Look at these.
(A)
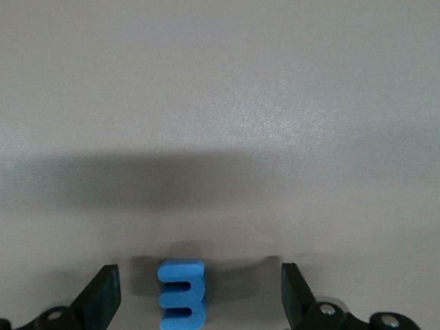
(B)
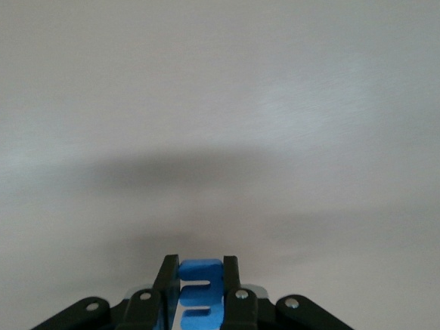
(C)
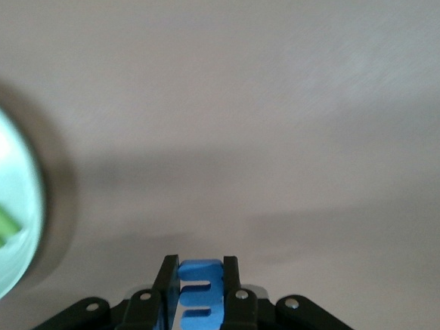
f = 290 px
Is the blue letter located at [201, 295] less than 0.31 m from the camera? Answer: Yes.
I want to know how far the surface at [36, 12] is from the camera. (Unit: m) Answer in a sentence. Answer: Its depth is about 0.23 m.
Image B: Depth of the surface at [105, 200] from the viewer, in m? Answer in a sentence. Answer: I'd estimate 0.24 m.
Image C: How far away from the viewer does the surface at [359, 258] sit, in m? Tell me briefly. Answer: About 0.23 m from the camera.
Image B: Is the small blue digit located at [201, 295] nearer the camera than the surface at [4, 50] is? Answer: Yes.
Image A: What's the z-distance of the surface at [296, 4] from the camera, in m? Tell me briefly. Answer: About 0.15 m.
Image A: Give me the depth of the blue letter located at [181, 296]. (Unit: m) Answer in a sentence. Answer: The blue letter located at [181, 296] sits about 0.15 m away.
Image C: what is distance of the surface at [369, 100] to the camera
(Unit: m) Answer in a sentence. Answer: The depth is 0.22 m.
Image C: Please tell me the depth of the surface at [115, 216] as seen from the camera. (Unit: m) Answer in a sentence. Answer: The depth is 0.25 m.
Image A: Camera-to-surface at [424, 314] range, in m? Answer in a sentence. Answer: I'd estimate 0.16 m.
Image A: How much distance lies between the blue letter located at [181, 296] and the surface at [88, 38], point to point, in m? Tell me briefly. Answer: About 0.14 m, straight-line.
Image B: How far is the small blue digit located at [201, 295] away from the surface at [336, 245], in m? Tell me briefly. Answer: Around 0.13 m.
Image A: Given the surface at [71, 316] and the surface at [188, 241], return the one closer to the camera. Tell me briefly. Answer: The surface at [71, 316].
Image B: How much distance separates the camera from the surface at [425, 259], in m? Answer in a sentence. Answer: That's 0.23 m.
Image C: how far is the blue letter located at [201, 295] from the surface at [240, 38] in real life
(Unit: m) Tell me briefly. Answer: About 0.18 m.
